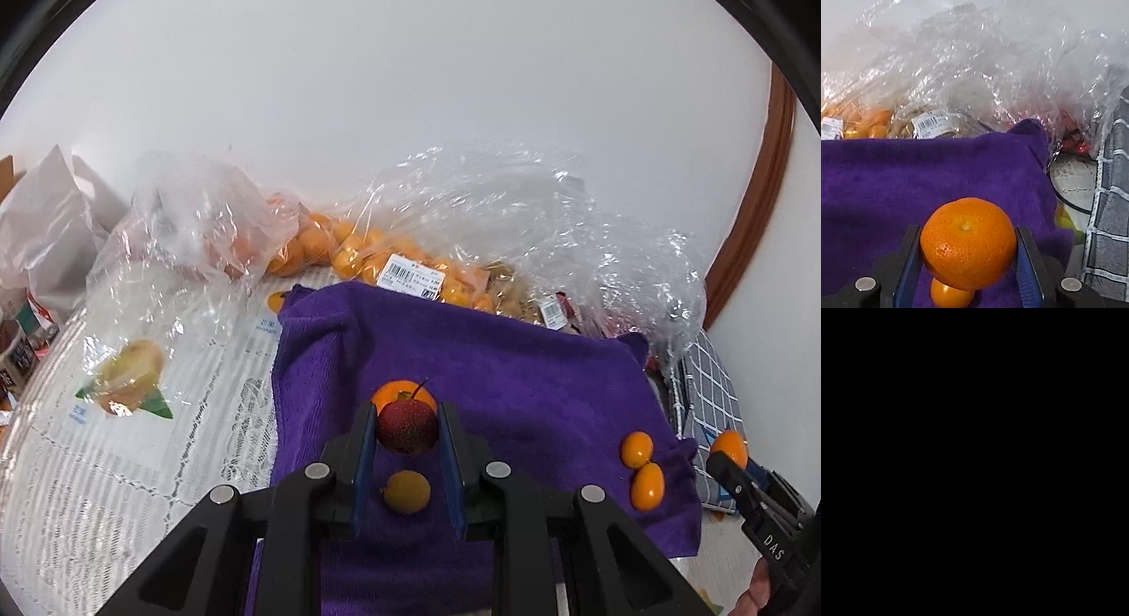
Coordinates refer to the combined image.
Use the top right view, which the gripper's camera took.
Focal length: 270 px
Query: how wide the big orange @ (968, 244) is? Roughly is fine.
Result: Just about 4 centimeters.
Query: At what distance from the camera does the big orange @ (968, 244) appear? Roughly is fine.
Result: The camera is 10 centimeters from the big orange @ (968, 244).
